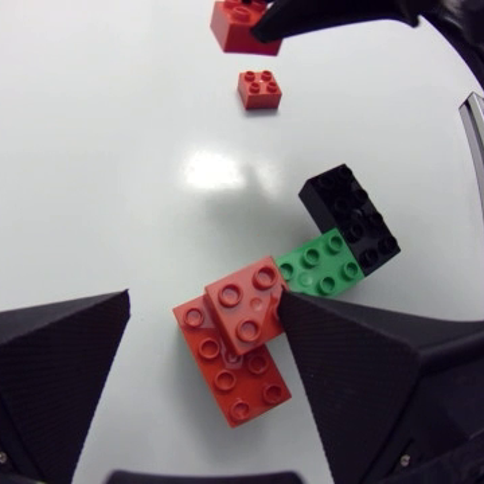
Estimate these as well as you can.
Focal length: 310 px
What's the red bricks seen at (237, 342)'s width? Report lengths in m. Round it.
Roughly 0.03 metres.

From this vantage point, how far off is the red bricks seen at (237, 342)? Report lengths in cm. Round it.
It's about 11 centimetres away.

